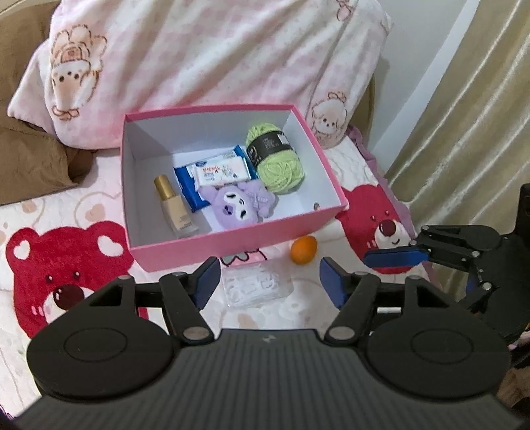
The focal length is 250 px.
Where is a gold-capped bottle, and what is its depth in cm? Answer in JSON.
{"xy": [174, 208], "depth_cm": 33.2}
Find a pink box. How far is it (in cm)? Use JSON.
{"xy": [232, 238], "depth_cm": 28.7}
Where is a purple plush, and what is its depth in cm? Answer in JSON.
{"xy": [237, 207], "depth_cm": 36.1}
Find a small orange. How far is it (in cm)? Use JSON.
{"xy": [304, 250], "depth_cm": 36.7}
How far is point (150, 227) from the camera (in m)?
0.338
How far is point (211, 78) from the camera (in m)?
0.346
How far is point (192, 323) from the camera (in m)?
0.065
